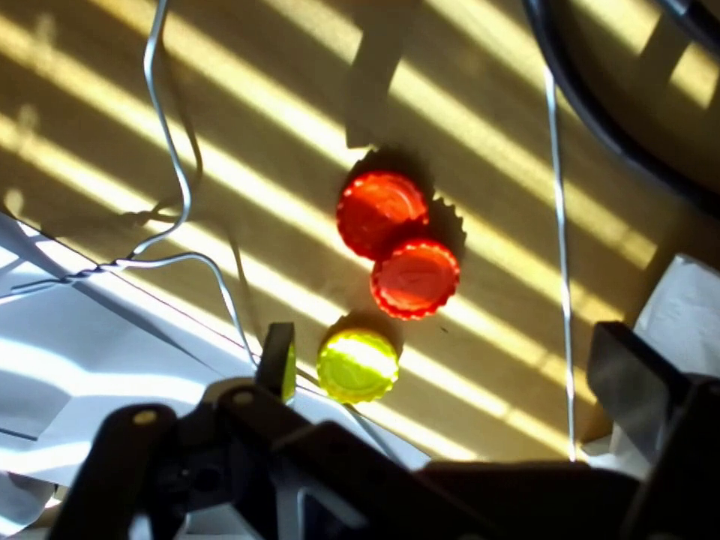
- How far from the camera would you say the surface at (718, 359) is? Use cm. Roughly is fine.
- 20 centimetres
- Which is nearer to us in this shot, the surface at (272, 382) or the surface at (81, 390)?
- the surface at (272, 382)
- Please estimate how far the surface at (455, 342) lies from the surface at (718, 359). Use cm. Roughly is fine.
- 9 centimetres
- Where along the depth axis is the surface at (455, 342), counting from the camera? Use cm. Roughly is fine.
- 21 centimetres
- What's the camera's distance to the surface at (553, 202)? Use cm. Roughly is fine.
- 20 centimetres
- Give me the range from the camera to the surface at (662, 230). Use cm. Roughly is fine.
- 20 centimetres
- what is distance of the surface at (499, 284) to the camera
Use cm. Roughly is fine.
- 21 centimetres
